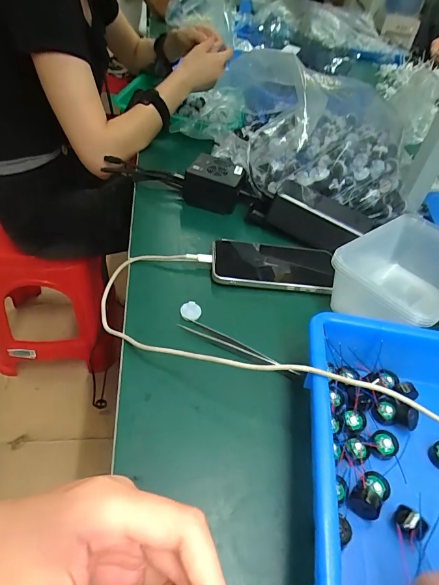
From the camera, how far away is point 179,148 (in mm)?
683

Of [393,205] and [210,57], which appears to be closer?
[393,205]

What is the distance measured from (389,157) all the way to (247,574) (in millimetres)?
550

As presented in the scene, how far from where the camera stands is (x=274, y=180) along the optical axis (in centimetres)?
53.3

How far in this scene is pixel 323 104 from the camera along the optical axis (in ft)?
1.88

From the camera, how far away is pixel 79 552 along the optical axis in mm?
146

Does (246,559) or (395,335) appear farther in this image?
(395,335)

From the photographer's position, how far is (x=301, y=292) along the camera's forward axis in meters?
0.44

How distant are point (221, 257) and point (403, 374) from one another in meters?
0.24

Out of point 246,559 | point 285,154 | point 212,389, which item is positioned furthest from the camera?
point 285,154

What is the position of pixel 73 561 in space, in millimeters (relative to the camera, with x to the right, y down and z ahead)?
(-57, 106, 146)

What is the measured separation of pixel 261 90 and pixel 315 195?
296 millimetres

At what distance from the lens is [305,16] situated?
163.6cm

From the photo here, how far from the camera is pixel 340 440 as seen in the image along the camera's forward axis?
11.68 inches

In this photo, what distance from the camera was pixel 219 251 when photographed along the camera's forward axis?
0.46 meters

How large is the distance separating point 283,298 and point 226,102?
0.45m

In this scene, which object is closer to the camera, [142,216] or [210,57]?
[142,216]

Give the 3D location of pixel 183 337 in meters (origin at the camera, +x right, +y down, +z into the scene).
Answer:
(-0.035, 0.044, 0.366)

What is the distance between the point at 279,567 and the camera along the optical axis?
0.24 meters

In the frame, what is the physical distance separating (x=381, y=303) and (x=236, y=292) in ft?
0.56

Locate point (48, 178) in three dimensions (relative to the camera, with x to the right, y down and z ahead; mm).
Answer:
(-324, -216, 706)

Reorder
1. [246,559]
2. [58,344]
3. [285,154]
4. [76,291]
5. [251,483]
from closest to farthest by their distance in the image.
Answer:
[246,559] < [251,483] < [285,154] < [76,291] < [58,344]

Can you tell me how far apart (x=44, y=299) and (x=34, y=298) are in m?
0.04
